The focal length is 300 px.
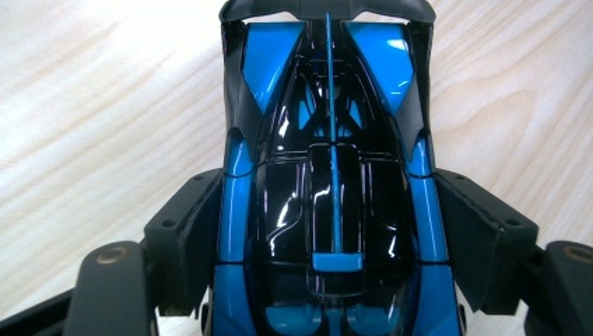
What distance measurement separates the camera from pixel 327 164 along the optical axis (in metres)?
0.083

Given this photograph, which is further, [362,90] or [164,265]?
[362,90]

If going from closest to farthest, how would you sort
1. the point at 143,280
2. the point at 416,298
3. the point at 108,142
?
the point at 143,280 < the point at 416,298 < the point at 108,142

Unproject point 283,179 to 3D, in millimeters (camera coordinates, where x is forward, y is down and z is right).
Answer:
(85, 3, -4)

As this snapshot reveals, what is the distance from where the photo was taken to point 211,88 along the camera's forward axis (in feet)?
0.462

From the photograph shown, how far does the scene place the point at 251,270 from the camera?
3.13 inches

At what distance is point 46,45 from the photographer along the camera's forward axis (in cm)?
14.9

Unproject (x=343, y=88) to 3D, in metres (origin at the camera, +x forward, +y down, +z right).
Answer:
(0.091, -0.024, 0.014)

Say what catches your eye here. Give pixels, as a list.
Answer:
- car [329,195]

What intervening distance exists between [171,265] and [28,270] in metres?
0.093

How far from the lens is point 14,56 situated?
0.147 metres

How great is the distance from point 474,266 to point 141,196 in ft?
0.391

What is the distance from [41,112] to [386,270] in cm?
16.0

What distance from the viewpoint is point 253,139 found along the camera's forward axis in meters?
0.088

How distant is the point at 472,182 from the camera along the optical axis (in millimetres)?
82

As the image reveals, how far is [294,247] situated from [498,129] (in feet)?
0.367

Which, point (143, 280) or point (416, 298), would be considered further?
point (416, 298)

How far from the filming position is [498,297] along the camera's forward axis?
6.6 centimetres
